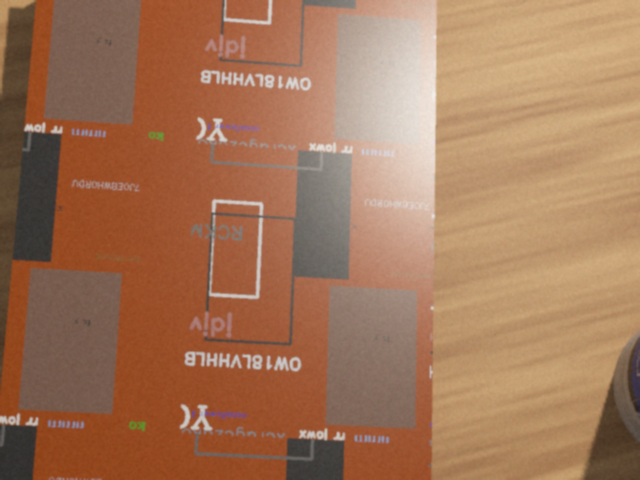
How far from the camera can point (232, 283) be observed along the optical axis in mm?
454

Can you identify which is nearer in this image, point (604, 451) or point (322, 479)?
point (322, 479)

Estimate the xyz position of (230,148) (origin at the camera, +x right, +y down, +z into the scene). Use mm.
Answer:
(-28, -29, 466)

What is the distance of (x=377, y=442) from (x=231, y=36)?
0.139 metres

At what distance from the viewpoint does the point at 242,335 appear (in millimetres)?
450

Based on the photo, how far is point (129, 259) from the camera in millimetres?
453

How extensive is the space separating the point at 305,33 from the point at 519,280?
10.9cm

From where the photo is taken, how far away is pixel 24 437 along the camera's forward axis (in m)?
0.435

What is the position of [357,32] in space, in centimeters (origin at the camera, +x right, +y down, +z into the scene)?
(1.2, -6.8, 48.2)

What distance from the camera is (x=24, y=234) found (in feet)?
1.479

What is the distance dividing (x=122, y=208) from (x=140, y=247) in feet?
0.045

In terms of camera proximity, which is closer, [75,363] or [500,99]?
[75,363]

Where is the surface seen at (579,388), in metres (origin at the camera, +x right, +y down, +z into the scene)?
(0.086, 0.049, 0.487)

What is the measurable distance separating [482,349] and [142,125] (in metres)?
0.134

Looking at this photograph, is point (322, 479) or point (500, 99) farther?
point (500, 99)

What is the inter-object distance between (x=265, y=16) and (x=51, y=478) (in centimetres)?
16.3

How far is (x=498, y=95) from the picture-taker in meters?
0.511

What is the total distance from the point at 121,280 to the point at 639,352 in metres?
0.165

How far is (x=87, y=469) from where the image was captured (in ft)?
1.425

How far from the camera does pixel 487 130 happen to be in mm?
507

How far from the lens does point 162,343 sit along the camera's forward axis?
0.447 metres
